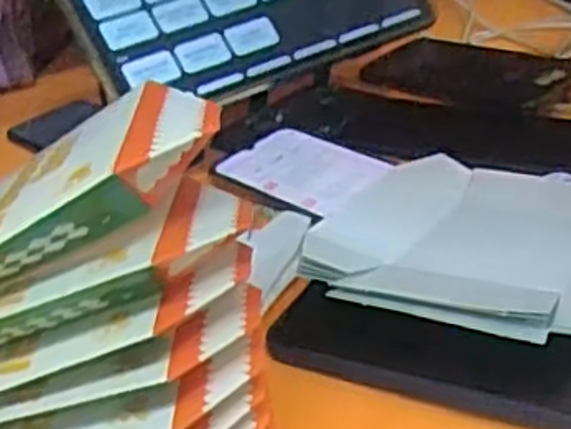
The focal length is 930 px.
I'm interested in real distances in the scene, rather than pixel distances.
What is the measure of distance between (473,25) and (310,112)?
0.206 metres

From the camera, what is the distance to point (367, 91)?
71.5cm

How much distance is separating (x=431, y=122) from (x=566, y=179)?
0.470ft

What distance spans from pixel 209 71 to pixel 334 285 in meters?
0.222

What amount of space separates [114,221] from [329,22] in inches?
15.30

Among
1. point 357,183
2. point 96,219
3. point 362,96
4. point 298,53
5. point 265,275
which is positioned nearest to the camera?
point 96,219

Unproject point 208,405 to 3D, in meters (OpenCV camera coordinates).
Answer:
(-0.027, 0.066, 0.320)

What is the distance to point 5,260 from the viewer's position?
292mm

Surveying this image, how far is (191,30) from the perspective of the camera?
62.2 cm

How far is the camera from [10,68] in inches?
31.73

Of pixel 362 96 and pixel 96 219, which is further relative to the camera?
pixel 362 96

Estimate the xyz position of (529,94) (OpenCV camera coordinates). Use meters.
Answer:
(0.175, -0.086, 0.672)

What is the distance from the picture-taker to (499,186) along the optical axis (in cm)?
55.1

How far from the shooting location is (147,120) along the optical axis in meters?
0.318

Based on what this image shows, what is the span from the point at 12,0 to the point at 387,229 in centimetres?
44.1

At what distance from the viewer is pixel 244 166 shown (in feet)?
2.056

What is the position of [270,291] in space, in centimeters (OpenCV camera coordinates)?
(-0.8, 4.2, 50.5)

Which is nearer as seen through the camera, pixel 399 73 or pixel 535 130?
pixel 535 130

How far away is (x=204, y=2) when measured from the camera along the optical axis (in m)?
0.631

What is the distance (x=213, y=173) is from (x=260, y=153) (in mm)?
35

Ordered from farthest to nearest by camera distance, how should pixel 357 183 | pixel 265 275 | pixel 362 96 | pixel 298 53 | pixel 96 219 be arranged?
pixel 362 96 > pixel 298 53 > pixel 357 183 > pixel 265 275 > pixel 96 219

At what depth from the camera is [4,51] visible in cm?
80.0

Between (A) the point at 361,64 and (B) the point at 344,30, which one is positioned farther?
(A) the point at 361,64
